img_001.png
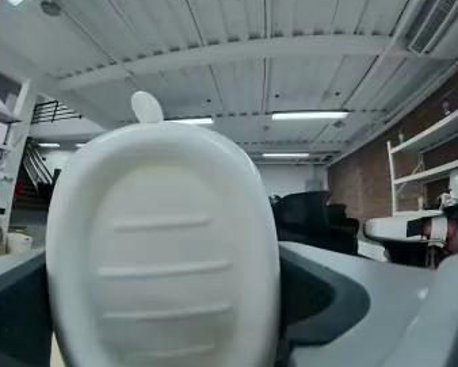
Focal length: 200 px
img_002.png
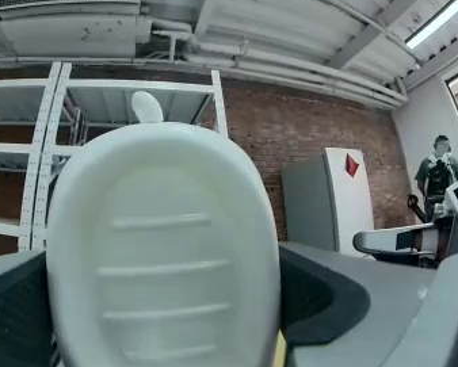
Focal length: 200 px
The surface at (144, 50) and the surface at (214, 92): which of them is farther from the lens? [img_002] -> The surface at (144, 50)
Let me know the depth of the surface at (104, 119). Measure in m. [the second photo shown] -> 1.29m
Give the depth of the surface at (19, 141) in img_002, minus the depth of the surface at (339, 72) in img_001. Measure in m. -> -1.48m
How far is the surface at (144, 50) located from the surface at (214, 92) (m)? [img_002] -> 0.99m
